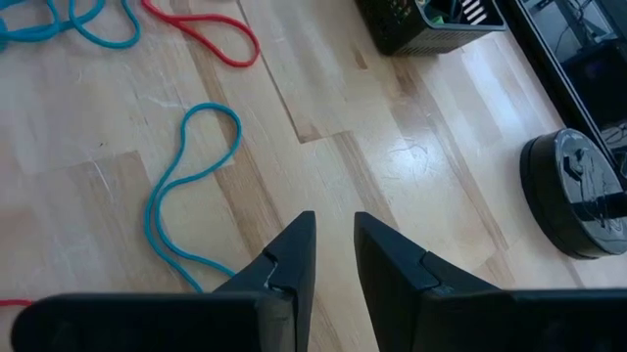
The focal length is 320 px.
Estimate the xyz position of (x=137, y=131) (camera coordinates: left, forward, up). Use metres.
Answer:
(0.086, 0.157, 0.021)

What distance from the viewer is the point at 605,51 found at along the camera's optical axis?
76.83 inches

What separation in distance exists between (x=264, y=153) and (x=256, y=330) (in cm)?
15.4

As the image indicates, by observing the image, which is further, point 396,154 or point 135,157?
point 396,154

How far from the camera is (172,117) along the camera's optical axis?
6.59 inches

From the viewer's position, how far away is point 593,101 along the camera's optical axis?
204.3 cm

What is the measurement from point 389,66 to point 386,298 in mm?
225

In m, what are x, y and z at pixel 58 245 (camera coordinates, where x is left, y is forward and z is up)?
(0.103, 0.128, -0.029)

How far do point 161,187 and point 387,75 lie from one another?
191 mm

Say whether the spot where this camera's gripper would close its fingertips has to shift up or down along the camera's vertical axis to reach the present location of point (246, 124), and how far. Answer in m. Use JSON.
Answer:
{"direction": "up", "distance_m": 0.047}

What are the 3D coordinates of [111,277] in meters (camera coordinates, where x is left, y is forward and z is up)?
(0.084, 0.133, -0.043)

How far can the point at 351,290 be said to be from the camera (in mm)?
181

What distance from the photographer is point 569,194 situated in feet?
0.900

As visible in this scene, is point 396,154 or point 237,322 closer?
point 237,322

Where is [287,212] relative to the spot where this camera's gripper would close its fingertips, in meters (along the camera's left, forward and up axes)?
(0.024, 0.070, -0.003)

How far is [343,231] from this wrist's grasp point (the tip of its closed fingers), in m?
0.085

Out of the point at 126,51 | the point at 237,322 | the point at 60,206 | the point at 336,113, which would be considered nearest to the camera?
the point at 237,322

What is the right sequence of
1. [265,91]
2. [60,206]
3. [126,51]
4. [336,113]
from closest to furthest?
[60,206]
[126,51]
[265,91]
[336,113]

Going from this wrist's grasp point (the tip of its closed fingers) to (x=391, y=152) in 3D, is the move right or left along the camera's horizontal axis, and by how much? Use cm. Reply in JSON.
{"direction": "right", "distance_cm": 4.7}

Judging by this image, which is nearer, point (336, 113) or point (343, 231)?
point (343, 231)

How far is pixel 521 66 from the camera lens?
0.378 metres

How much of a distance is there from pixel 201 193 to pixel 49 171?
0.063 metres

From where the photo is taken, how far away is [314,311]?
168 millimetres

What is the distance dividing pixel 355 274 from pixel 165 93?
145mm

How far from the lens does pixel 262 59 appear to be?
206 mm

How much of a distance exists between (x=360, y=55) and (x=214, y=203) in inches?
6.51

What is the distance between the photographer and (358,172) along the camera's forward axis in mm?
212
